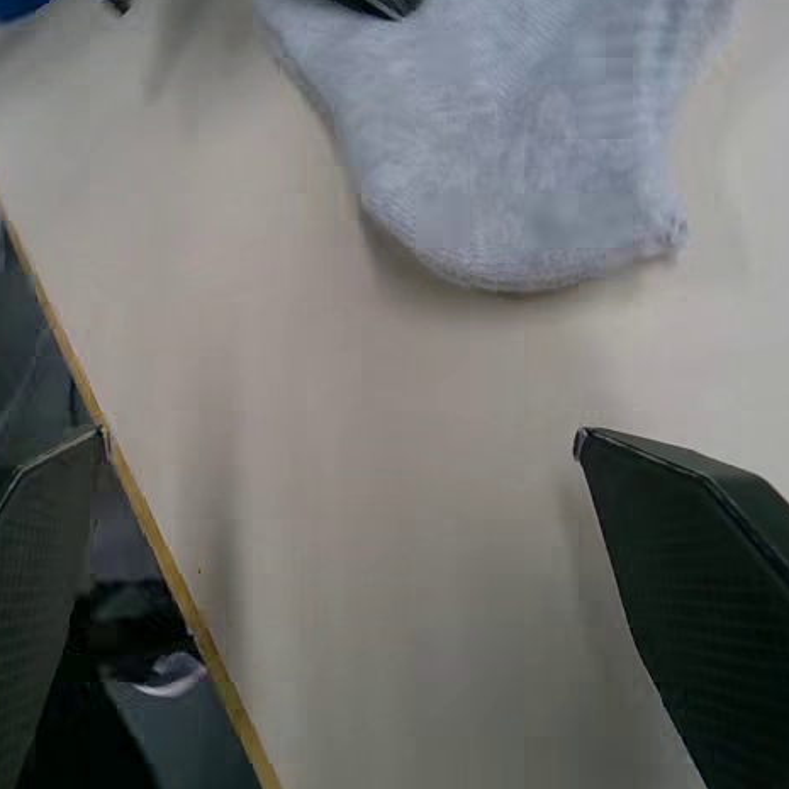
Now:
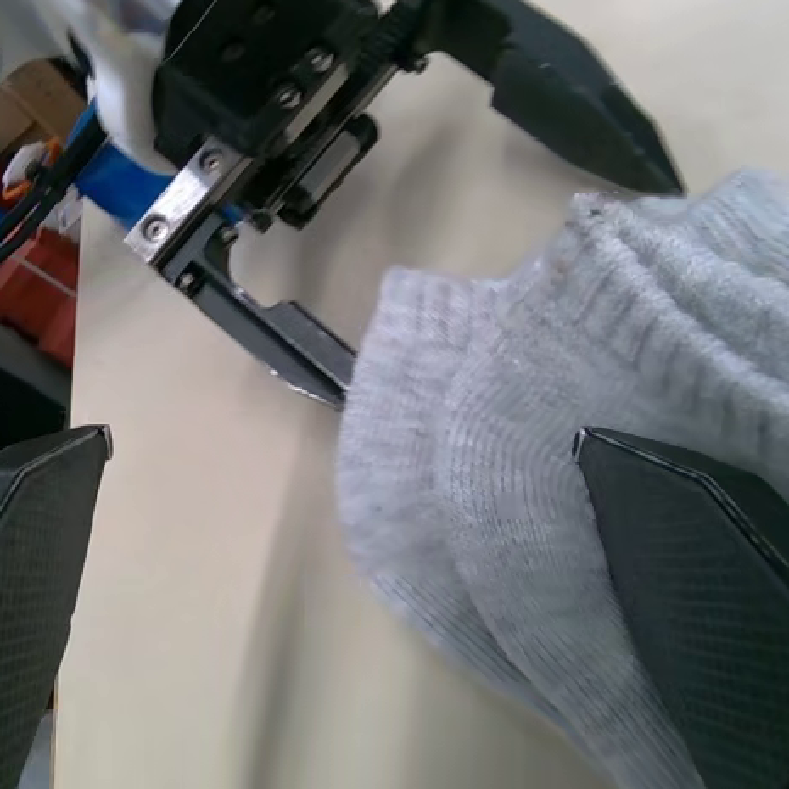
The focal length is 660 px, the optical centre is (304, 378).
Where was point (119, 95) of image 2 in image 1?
out of view
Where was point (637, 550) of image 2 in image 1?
on the gripper
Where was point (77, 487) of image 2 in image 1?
on the gripper
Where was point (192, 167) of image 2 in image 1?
out of view
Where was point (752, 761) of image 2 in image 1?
on the gripper
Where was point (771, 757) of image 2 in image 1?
on the gripper
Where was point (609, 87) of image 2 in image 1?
out of view
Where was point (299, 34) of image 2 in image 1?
out of view
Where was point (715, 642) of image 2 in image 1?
on the gripper
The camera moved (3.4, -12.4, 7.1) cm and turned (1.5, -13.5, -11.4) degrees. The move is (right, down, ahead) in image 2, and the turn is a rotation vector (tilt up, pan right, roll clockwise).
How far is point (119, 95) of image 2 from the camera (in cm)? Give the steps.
Match in image 1: out of view, so can't triangulate
Depth: about 14.8 cm
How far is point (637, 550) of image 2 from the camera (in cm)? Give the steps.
Match in image 1: it moves with the camera, so can't triangulate
Depth: about 8.2 cm
